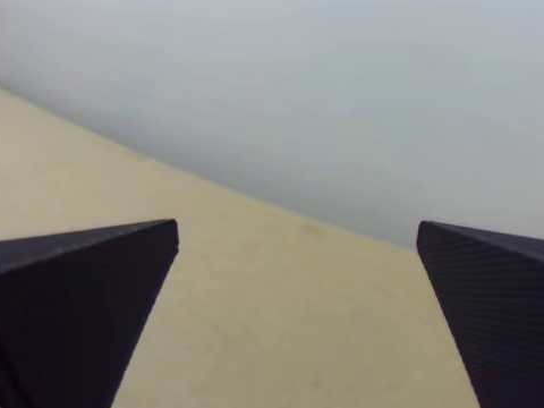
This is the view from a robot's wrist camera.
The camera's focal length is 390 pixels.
how far away is the point at (129, 368) from the camera in this shot
Use centimetres.
23.2 cm
I want to know how far the point at (129, 368) is from the point at (290, 336). Use centimetres.
13.6 cm
What's the camera depth reading for the point at (307, 292) (centimetres)?
38.2 cm
Estimate the camera's range to the point at (313, 128). Use centimetres.
59.4 cm
How far is the point at (99, 271) from me, looking through this camera (centimetres)?
7.4 cm
I need to know: is the point at (290, 336) nearer the camera than the point at (312, 8) is? Reply YES or NO.
YES
How far from the camera would you say the point at (275, 7) is (centimetres)?
54.8 cm
